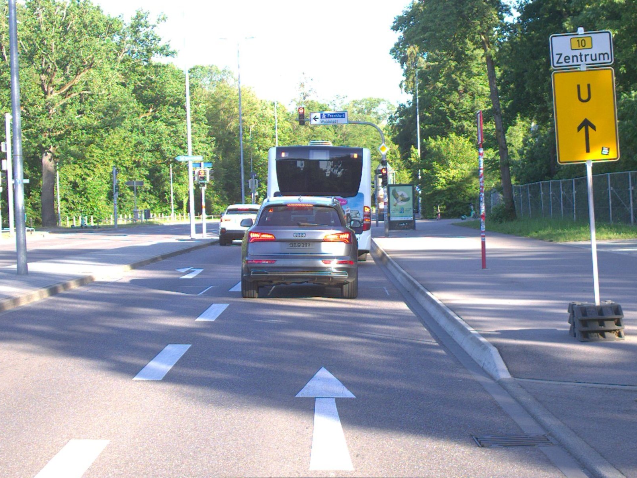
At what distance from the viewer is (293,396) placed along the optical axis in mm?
11017

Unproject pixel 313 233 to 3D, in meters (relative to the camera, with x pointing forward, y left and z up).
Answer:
(21.08, 0.08, 0.09)

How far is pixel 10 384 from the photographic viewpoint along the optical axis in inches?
449

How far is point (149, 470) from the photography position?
783cm

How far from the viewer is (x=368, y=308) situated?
19813mm

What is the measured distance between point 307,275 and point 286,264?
1.17 ft

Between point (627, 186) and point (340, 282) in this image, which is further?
point (627, 186)

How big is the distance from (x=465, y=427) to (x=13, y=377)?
4.26 metres

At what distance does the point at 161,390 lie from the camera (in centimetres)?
1113

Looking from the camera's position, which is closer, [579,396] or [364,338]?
[579,396]

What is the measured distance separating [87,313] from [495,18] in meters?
48.5

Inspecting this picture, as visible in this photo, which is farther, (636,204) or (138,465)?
(636,204)

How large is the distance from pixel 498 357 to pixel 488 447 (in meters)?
3.79

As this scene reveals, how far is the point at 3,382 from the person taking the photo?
38.0ft

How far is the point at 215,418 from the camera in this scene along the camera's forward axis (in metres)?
9.82

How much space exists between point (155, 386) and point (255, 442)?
273 centimetres

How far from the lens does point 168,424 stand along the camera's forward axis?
9.42 m

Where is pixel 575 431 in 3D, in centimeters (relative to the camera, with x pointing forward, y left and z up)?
(919, -173, -129)

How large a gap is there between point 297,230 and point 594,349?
900cm

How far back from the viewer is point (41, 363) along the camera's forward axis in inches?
505

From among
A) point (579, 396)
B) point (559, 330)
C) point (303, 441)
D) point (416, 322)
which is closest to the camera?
point (303, 441)

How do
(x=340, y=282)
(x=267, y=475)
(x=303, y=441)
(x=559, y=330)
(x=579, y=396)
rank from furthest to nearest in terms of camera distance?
(x=340, y=282) > (x=559, y=330) > (x=579, y=396) > (x=303, y=441) > (x=267, y=475)

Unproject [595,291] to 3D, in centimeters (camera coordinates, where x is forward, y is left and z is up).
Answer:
(1933, -393, -74)
